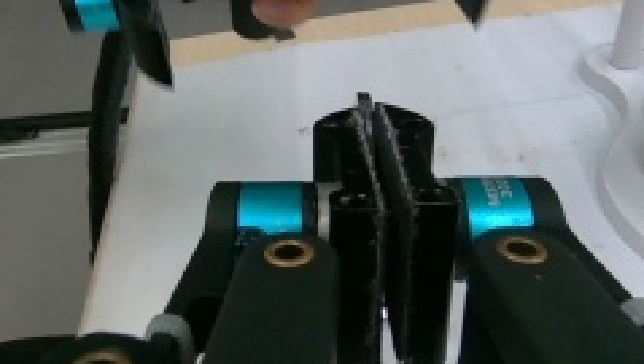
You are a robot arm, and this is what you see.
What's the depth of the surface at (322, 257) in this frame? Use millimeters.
71
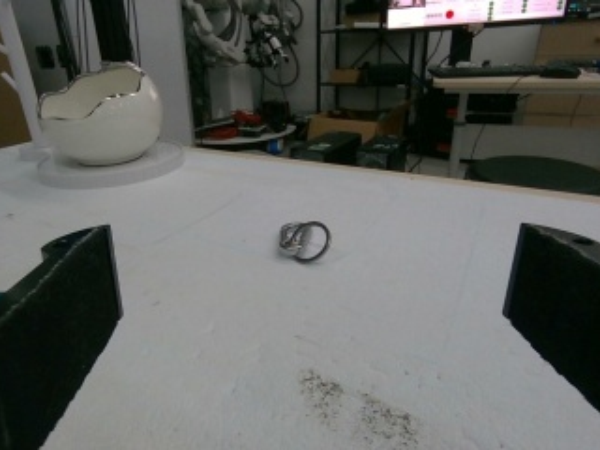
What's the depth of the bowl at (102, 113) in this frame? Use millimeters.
392
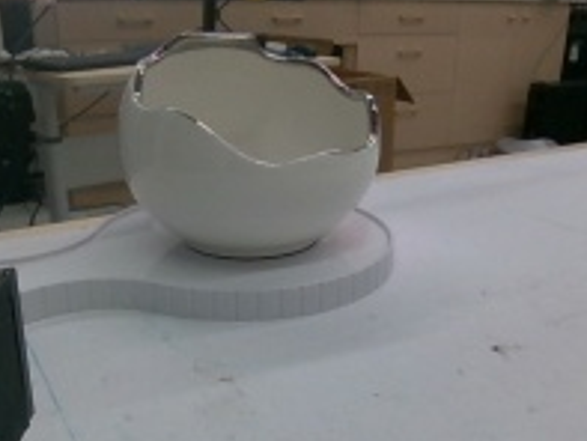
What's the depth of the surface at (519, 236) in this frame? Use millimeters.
414
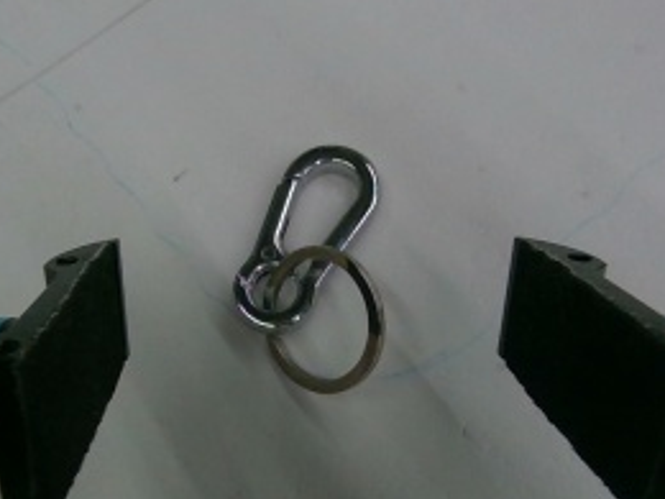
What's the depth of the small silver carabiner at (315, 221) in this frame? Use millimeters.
129
